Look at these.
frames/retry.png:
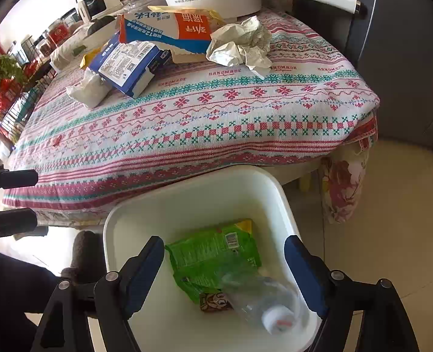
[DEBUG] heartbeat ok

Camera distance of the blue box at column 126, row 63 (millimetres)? 206 millimetres.
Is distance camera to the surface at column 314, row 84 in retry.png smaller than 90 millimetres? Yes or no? No.
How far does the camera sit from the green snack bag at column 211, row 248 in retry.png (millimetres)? 344 millimetres.
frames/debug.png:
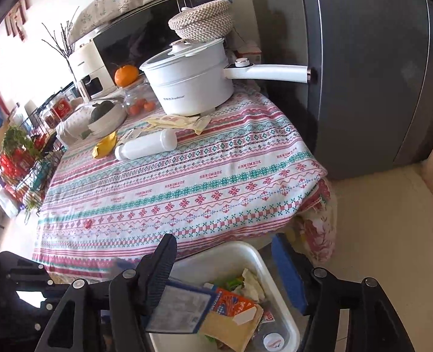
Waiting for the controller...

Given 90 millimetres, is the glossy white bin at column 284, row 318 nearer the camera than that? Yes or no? No.
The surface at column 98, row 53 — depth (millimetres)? 542 millimetres.
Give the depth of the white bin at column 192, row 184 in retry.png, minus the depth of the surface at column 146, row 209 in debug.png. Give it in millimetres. -118 millimetres.
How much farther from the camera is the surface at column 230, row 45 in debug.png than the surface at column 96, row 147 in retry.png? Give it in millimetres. 371 millimetres.
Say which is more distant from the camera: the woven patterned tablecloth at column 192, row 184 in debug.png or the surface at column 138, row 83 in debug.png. The surface at column 138, row 83 in debug.png.
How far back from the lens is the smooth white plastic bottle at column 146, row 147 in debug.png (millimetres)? 395 millimetres.
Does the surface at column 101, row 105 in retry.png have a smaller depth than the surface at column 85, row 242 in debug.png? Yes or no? Yes.
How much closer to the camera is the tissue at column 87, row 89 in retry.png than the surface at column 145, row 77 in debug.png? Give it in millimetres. 315 millimetres.
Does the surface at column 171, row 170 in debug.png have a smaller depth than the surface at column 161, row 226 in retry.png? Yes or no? No.
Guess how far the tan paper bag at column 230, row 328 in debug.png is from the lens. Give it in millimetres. 272 millimetres.
